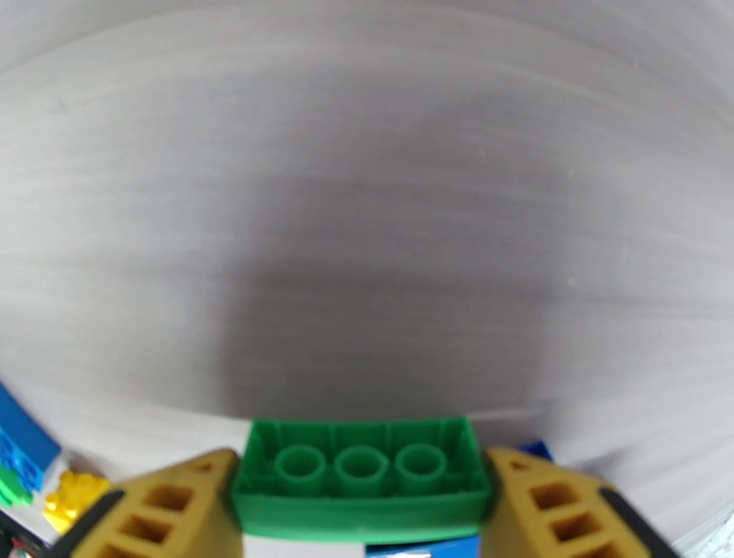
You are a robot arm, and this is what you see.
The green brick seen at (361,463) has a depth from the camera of 8.6 centimetres.
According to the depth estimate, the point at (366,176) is 8.3 centimetres from the camera.
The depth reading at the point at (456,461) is 8.9 centimetres.
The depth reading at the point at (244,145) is 8.0 centimetres.
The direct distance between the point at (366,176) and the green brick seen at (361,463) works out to 6.8 centimetres.
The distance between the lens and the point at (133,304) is 9.3 centimetres.
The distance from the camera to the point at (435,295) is 9.3 centimetres.
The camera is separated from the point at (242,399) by 10.3 centimetres.
